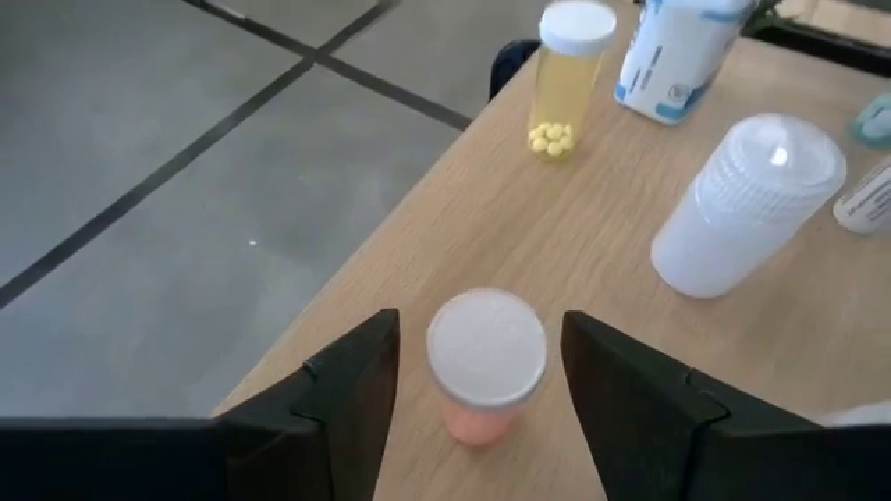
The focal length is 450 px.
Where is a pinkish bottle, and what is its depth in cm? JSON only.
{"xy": [486, 365], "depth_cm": 9.0}
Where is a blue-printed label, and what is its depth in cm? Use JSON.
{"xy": [675, 57], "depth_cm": 19.0}
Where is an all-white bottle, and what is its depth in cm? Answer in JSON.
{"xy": [745, 208], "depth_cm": 12.9}
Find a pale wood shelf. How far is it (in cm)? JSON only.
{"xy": [585, 265], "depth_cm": 17.6}
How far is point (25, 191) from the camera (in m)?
1.483
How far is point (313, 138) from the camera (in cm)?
156.9
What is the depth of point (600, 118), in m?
0.218
